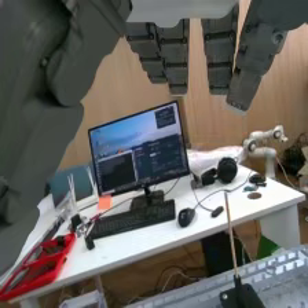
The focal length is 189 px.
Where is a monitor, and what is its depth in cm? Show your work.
Pixel: (141, 147)
Opposite edges: (92, 161), (183, 137)
Size in the image = sqrt((183 - 92)**2 + (161 - 137)**2) = 94 px
True size ~ 53.4 cm
Distance from the camera = focal length * true size / size in the image = 189 * 53.4 / 94 = 107.4 cm
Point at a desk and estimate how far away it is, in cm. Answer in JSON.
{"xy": [151, 237], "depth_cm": 78.6}
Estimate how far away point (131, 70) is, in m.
2.695
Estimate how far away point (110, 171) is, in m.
1.096
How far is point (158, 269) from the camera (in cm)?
180.9
